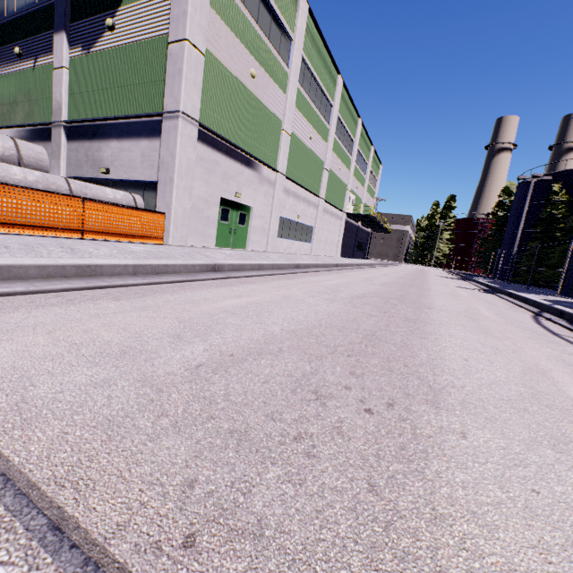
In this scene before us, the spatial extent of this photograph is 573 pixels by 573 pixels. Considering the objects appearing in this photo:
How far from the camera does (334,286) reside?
733 centimetres

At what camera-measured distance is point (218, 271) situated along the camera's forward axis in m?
6.37

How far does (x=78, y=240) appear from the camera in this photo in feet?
27.8

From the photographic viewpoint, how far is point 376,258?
70.1 metres

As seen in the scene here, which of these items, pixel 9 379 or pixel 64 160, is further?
pixel 64 160

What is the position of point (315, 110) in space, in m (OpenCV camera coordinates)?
(2.18, -13.16, 21.44)

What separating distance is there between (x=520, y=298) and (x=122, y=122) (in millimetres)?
17643

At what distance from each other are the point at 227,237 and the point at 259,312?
40.9 feet

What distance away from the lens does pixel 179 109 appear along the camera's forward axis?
1090cm

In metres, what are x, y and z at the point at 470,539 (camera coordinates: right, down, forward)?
(0.65, 0.89, 1.01)

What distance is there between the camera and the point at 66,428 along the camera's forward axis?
125 centimetres

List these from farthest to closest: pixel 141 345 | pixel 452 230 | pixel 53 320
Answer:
pixel 452 230 → pixel 53 320 → pixel 141 345

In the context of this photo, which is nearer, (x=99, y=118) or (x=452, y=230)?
(x=99, y=118)

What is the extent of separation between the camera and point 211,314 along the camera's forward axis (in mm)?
3297

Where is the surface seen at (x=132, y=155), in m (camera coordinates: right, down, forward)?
(-6.75, -5.73, 12.52)

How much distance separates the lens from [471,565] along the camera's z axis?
0.92 metres

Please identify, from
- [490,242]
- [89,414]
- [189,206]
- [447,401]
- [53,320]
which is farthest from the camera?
[490,242]

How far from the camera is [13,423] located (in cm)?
124

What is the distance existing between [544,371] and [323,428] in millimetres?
2933

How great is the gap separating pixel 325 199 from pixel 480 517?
2744 centimetres

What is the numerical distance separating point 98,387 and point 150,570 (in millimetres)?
1071

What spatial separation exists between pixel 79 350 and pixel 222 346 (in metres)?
1.00

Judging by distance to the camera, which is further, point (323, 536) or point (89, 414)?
point (89, 414)
